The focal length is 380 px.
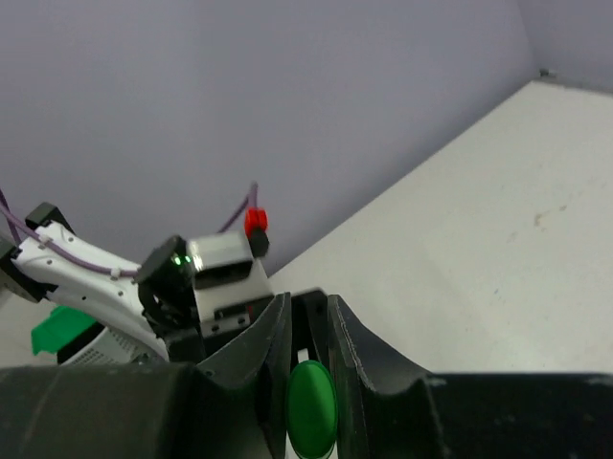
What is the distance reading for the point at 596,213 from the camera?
1.555 ft

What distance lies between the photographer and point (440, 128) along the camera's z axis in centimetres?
79.4

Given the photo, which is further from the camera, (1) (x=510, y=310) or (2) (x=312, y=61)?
(2) (x=312, y=61)

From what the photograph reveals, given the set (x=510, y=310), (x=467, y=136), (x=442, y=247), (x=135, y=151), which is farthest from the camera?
(x=467, y=136)

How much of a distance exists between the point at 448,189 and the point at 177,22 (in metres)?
0.537

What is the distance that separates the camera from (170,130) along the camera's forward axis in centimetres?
67.8

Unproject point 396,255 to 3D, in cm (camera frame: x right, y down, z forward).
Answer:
(13.9, 3.5, 64.3)

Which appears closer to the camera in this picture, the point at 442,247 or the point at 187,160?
the point at 442,247

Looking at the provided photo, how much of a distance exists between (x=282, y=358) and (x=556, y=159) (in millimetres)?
639

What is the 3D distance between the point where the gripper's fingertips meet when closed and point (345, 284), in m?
0.526

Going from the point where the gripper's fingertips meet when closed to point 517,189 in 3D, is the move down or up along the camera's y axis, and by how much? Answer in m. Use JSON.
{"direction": "up", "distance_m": 0.089}

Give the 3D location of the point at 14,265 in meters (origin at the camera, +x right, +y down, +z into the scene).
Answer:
(-0.342, 0.034, 0.424)

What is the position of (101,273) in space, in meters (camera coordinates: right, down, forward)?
(-0.240, 0.042, 0.420)

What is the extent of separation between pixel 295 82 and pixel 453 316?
484 mm

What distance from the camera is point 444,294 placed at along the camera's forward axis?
530mm

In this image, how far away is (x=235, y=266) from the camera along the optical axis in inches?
10.28

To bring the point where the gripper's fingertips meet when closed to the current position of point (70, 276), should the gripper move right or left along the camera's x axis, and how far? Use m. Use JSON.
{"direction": "left", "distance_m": 0.272}

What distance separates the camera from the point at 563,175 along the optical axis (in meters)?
0.544

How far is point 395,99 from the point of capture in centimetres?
74.3

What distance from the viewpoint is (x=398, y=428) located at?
41 mm

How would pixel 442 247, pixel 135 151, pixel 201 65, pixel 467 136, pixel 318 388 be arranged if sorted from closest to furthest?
pixel 318 388 → pixel 442 247 → pixel 201 65 → pixel 135 151 → pixel 467 136

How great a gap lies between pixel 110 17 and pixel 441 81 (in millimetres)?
595

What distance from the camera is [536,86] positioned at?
724 mm

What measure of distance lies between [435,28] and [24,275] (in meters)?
0.760

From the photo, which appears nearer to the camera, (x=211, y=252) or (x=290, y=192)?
(x=211, y=252)

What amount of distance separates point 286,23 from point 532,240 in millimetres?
521

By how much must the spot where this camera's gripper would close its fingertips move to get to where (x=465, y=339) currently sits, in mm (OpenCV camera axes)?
(190, 112, 316)
